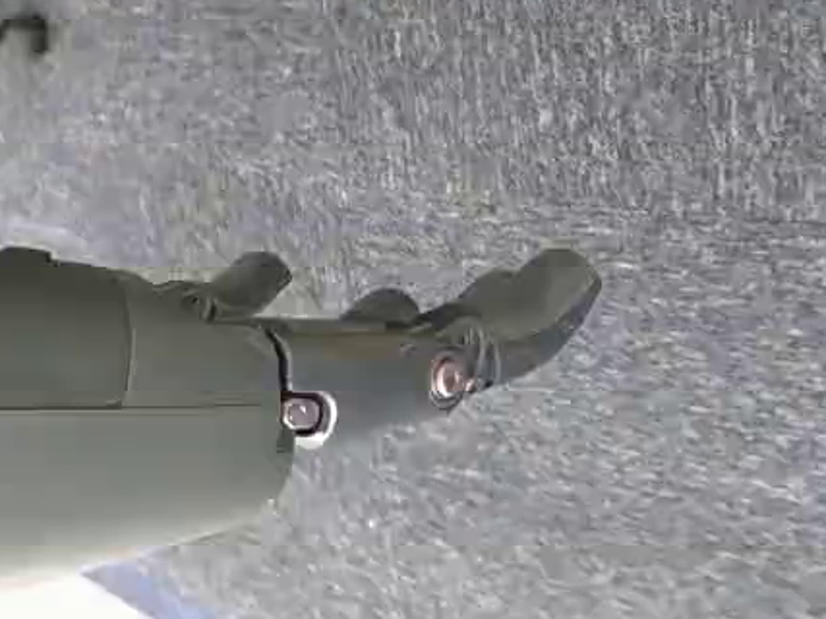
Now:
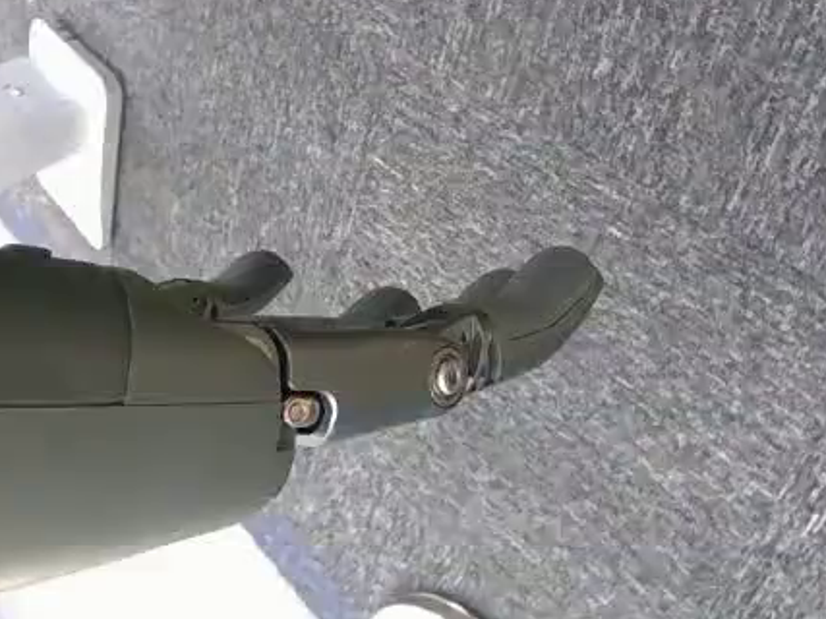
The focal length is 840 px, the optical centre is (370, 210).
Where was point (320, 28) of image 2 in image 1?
[265, 200]
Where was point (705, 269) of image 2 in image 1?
[726, 262]
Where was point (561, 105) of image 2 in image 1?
[522, 169]
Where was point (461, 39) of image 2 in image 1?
[402, 152]
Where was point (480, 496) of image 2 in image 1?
[610, 599]
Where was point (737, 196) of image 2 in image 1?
[723, 179]
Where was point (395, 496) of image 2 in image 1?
out of view
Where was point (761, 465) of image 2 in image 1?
out of view
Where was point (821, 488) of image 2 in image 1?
out of view
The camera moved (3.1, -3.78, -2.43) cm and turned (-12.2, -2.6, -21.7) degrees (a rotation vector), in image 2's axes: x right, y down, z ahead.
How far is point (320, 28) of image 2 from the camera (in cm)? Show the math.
Match in image 1: (265, 200)
Lens distortion: small
Corrected for the turn = (265, 200) rotated by (12.2, 2.6, 21.7) degrees = (346, -10)
Parallax in y = -10 - 28 = -38 px
Pixels from centre = -10 - 210 = -220 px
Depth = (focal length · move down - pixels from centre · move ahead) / parallax = (840 · (-3.78) - (-220) · (-2.43)) / (-38) = (-3175.2 - 534.6) / (-38) = -3709.8 / (-38) = 97.6 cm
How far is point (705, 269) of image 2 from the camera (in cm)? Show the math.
Match in image 1: (726, 262)
Lens distortion: small
Corrected for the turn = (726, 262) rotated by (12.2, 2.6, 21.7) degrees = (757, 223)
Parallax in x = 757 - 705 = 52 px
Pixels from centre = 757 - 370 = 387 px
Depth = (focal length · move right - pixels from centre · move ahead) / parallax = (840 · 3.1 - 387 · (-2.43)) / 52 = (2604 - (-940.41)) / 52 = 3544.41 / 52 = 68.2 cm
